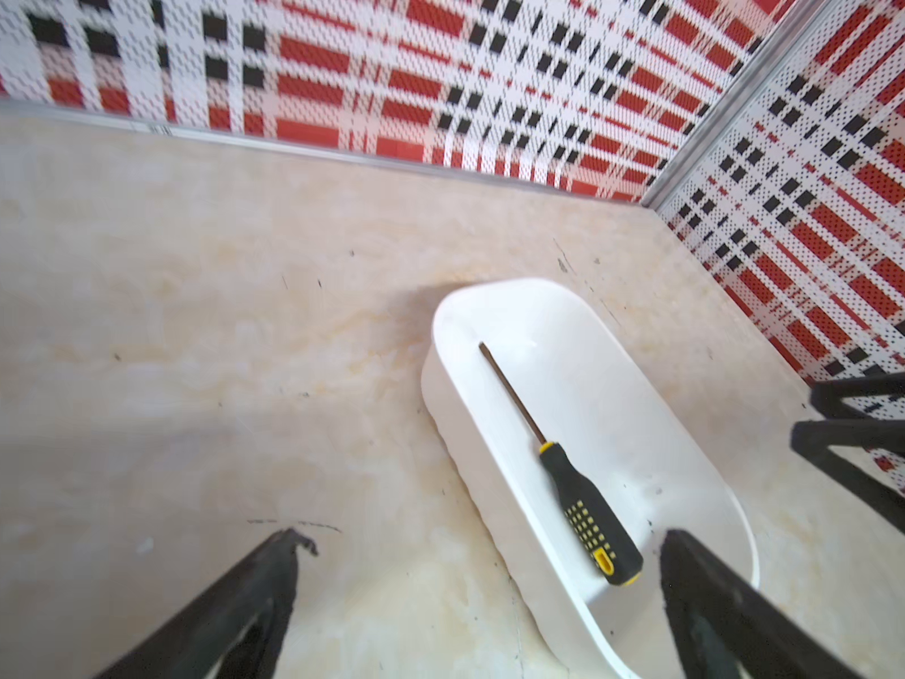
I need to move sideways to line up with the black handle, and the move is 2.9 in right.
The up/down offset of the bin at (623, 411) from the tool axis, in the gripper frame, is 4.1 in down.
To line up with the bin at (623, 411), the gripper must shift right.
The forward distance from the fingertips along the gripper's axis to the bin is 7.5 in.
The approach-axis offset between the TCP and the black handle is 4.8 in.
